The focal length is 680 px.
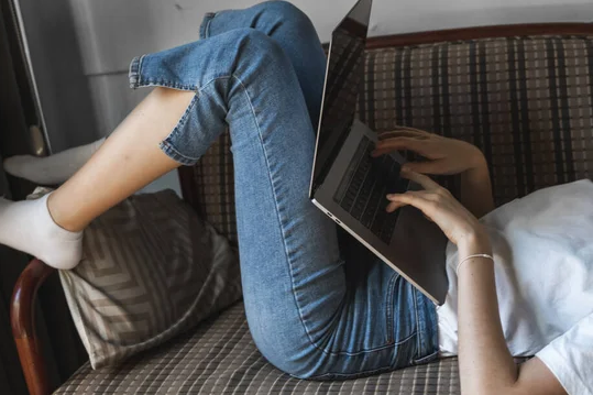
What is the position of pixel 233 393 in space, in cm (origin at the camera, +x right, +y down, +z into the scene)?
(-10, 31, 108)

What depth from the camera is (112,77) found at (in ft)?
6.05

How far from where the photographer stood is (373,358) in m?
1.11

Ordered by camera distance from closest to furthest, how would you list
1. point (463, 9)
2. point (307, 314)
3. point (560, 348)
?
point (560, 348) < point (307, 314) < point (463, 9)

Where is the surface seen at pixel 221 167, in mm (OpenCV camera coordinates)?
(-174, -69, 1583)

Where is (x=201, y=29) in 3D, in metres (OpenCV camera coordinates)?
(-0.18, -0.31, 1.27)

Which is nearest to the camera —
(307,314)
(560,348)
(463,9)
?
(560,348)

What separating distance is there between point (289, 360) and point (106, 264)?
0.37m

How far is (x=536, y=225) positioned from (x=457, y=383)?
279 mm

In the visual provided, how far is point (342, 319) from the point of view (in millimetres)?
1117

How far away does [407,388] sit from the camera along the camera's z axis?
3.47ft

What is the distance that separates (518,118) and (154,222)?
0.80 meters

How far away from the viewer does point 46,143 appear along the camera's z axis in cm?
162

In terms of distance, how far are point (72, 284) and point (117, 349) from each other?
138mm

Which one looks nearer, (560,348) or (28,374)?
(560,348)

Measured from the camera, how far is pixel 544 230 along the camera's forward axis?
1.07 meters

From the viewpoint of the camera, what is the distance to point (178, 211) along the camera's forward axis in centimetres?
151

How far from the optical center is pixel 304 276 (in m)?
1.06

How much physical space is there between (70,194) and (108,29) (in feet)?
2.76

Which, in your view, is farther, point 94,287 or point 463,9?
point 463,9

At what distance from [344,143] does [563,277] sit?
394 millimetres

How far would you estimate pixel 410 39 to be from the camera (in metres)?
1.57

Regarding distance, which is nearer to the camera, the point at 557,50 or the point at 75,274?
the point at 75,274
